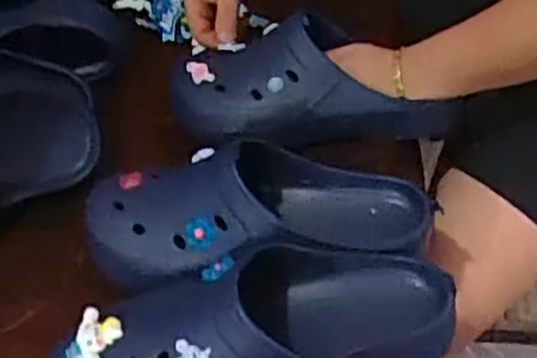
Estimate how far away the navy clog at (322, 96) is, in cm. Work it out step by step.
Edge pixels: (180, 116), (462, 100)
Physical size: about 26.5 cm
Size in the image = sqrt((462 - 180)^2 + (116 - 100)^2) = 282 px
Focal length: about 760 px
Depth = focal length * physical size / size in the image = 760 * 26.5 / 282 = 71.4 cm
